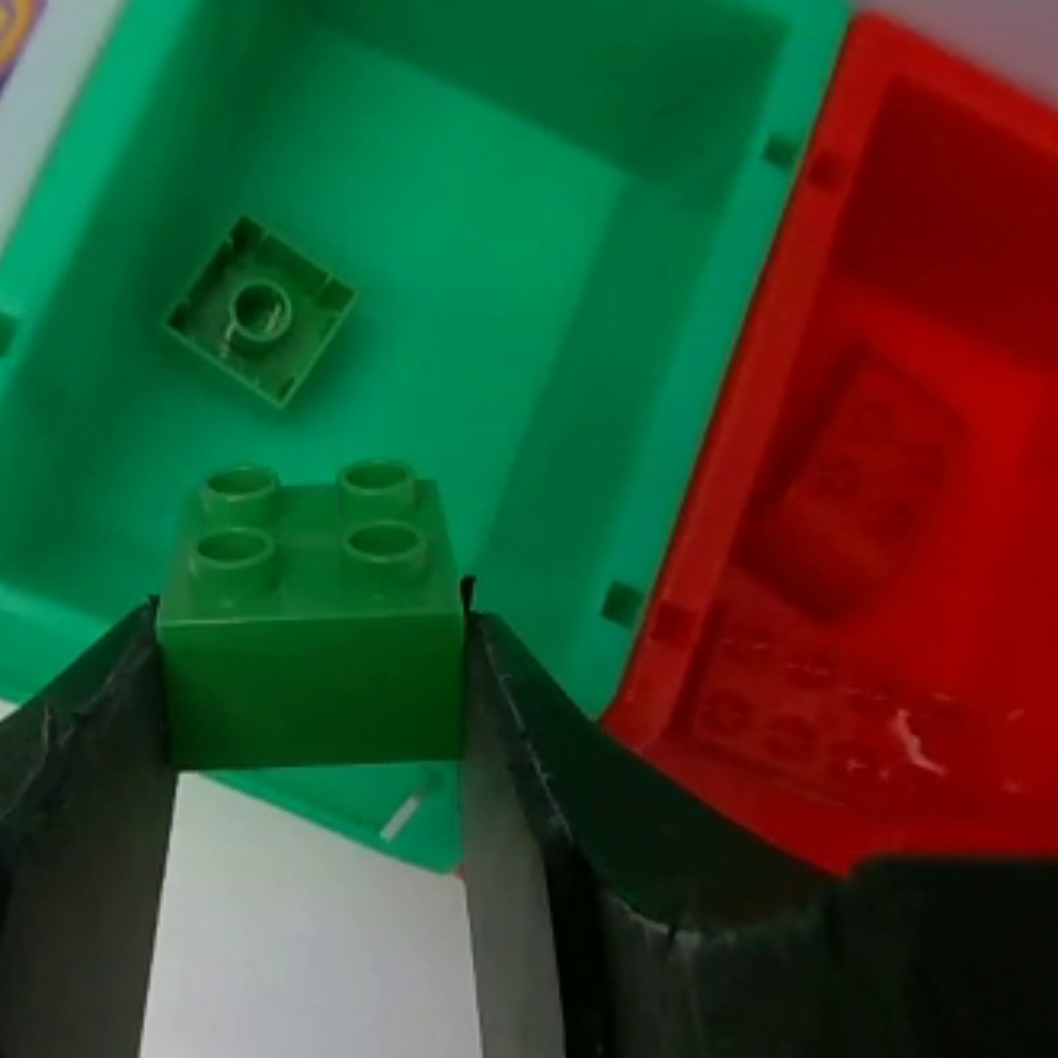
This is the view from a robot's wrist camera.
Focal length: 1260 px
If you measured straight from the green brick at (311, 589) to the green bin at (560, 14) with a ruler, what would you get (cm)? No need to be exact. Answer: ~17 cm
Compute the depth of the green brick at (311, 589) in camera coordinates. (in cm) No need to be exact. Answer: ~13 cm
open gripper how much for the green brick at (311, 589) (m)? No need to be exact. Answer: ~0.03 m
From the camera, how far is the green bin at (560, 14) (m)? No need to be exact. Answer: ~0.26 m
